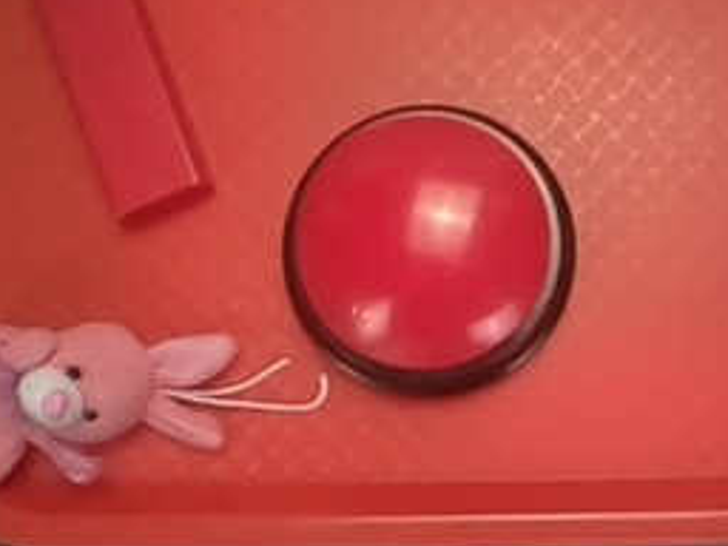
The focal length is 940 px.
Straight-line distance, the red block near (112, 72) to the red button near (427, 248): 116 millimeters.
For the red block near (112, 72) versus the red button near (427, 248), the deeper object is the red block.
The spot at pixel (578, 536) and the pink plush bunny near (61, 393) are 156 millimeters apart.
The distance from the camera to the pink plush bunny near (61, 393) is 282 millimeters.
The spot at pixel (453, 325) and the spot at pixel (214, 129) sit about 100 millimeters from each other.
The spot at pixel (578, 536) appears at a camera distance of 267 millimeters.
